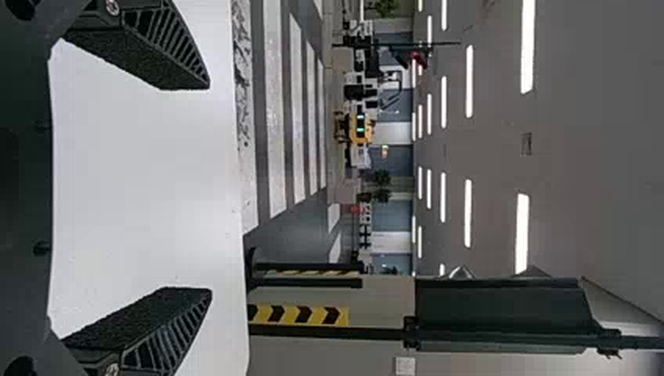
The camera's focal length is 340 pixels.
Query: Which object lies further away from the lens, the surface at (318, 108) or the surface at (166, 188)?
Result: surface at (318, 108)
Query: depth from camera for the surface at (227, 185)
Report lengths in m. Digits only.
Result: 0.6
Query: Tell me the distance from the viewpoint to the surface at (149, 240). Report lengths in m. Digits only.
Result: 0.4
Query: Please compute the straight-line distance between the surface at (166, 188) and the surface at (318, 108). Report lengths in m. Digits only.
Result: 5.4
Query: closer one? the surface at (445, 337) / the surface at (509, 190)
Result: surface at (445, 337)
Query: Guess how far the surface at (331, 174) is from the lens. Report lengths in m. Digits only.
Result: 6.8
